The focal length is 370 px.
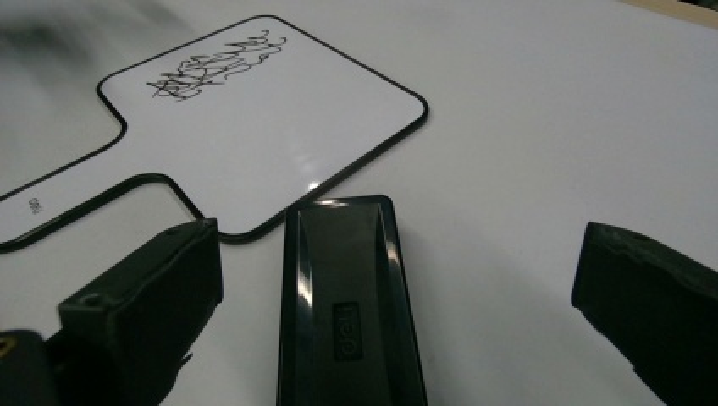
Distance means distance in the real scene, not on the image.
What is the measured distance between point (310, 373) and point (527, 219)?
0.13m

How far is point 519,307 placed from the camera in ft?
0.53

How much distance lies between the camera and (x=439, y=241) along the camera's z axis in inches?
7.22

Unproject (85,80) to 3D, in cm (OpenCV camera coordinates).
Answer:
(-21.3, -9.6, 28.5)

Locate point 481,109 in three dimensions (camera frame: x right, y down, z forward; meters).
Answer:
(0.083, -0.063, 0.246)

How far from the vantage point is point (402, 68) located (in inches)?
11.02

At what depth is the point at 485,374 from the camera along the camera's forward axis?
0.14m

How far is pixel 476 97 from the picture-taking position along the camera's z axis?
0.836 feet

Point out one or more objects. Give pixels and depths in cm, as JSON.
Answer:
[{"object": "eraser", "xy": [344, 296], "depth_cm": 13.9}, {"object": "whiteboard", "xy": [254, 119], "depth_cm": 24.3}]

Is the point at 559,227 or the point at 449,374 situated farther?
the point at 559,227

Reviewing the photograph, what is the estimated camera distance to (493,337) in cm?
15.3

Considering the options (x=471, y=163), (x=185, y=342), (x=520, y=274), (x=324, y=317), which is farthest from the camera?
(x=471, y=163)

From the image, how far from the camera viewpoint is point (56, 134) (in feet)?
0.81

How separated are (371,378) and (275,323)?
0.185ft

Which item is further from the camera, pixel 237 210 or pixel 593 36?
pixel 593 36

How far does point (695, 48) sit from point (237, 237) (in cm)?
35.9

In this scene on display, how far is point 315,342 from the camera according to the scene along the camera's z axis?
0.13 metres

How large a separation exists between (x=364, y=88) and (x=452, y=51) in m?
0.09
